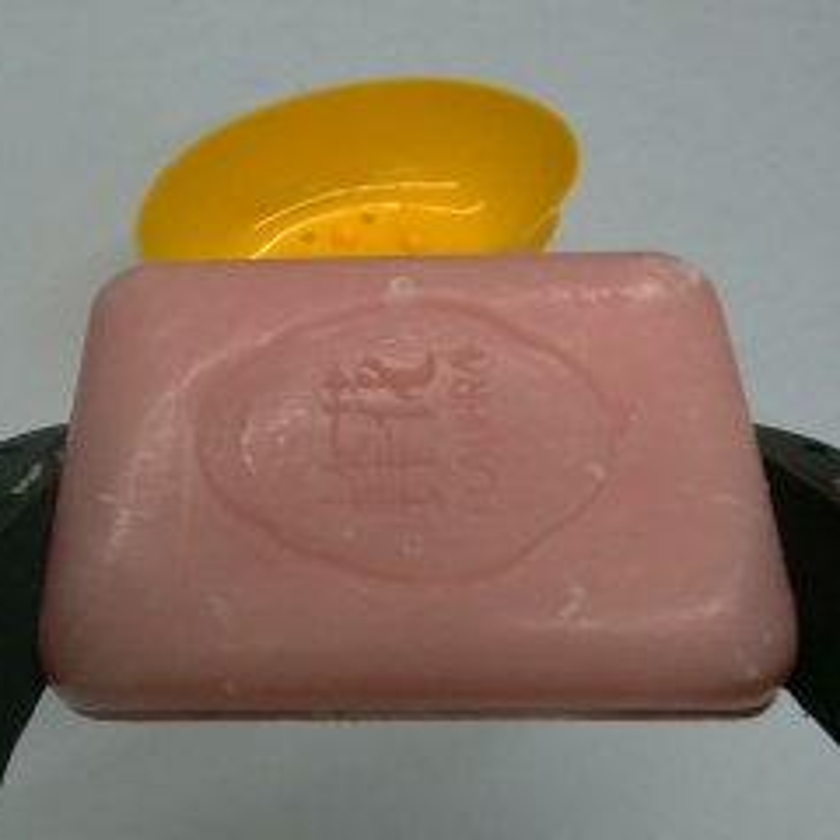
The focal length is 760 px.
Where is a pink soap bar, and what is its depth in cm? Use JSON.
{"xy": [414, 516], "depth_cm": 7.2}
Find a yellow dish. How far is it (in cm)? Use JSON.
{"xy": [390, 166], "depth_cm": 24.2}
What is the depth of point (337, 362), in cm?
7.8
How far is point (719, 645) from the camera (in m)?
0.068
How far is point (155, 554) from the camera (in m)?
0.072
